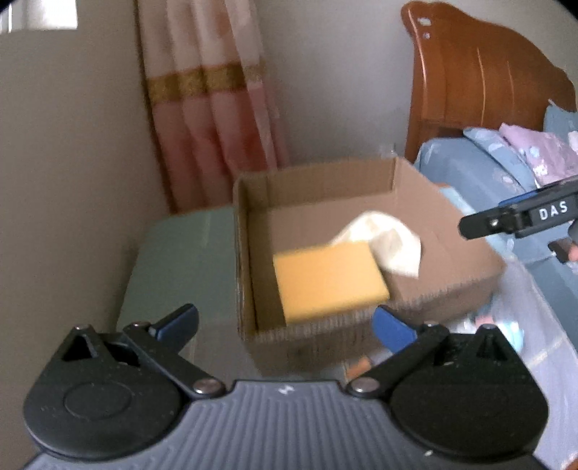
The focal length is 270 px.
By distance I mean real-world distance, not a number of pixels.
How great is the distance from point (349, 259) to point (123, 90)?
1.713 feet

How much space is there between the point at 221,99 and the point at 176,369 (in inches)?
25.24

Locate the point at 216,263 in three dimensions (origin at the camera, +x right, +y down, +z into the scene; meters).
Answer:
(-0.092, 0.027, 0.351)

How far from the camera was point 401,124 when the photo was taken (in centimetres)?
112.7

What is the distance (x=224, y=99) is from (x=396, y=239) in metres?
0.512

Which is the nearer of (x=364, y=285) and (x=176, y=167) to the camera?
(x=364, y=285)

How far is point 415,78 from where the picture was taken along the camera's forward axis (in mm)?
871

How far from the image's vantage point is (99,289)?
288mm

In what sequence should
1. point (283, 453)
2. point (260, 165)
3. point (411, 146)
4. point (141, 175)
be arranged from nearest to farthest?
point (283, 453), point (141, 175), point (260, 165), point (411, 146)

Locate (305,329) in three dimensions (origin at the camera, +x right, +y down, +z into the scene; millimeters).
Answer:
(14, 62, 185)

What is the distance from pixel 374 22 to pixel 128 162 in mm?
1076

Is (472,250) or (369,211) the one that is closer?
(472,250)

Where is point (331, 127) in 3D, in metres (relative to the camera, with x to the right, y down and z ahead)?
(0.198, -0.504, 1.094)

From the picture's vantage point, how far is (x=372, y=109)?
41.82 inches

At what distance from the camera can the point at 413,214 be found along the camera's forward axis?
15.02 inches

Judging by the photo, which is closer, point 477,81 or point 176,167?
point 176,167

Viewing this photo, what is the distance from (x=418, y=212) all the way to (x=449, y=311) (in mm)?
193

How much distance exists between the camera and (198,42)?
47.2 cm

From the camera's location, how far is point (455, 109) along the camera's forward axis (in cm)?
89.2

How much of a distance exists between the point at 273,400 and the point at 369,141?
1288mm

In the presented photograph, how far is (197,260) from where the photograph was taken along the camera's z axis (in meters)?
0.357

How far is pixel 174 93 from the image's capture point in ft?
1.736

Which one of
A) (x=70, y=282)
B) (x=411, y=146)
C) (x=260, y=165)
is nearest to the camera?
(x=70, y=282)
